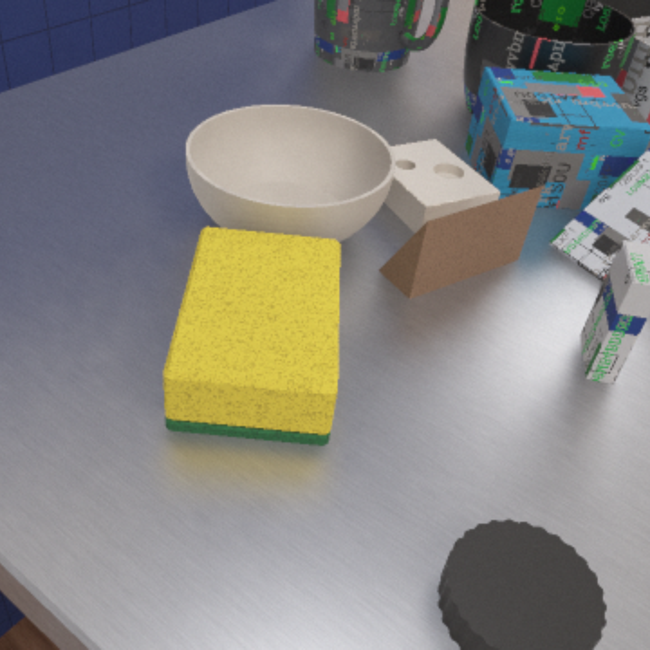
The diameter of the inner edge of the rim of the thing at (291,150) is 0.106 m.
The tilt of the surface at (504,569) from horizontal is 0 deg.
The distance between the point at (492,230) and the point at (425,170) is 0.075 m.
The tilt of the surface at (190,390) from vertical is 0 deg.
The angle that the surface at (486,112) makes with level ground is 90 deg.
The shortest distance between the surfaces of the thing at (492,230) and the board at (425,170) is 0.011 m.
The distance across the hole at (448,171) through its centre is 0.018 m.
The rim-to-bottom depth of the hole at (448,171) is 0.006 m.
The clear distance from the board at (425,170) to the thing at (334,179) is 0.014 m.
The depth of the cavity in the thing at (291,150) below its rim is 0.039 m.
